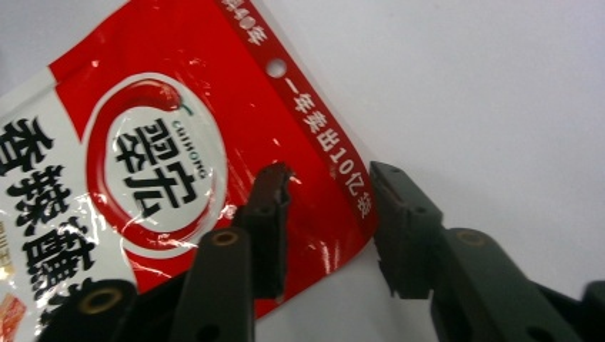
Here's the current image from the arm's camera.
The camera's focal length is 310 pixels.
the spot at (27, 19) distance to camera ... 17.3 centimetres
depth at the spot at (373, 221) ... 9.7 centimetres
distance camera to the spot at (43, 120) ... 14.6 centimetres
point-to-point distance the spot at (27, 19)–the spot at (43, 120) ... 7.3 centimetres
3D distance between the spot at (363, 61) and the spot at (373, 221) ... 6.8 centimetres
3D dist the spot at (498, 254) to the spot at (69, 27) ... 21.6 centimetres
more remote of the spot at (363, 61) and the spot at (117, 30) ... the spot at (117, 30)
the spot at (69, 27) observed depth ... 16.5 centimetres
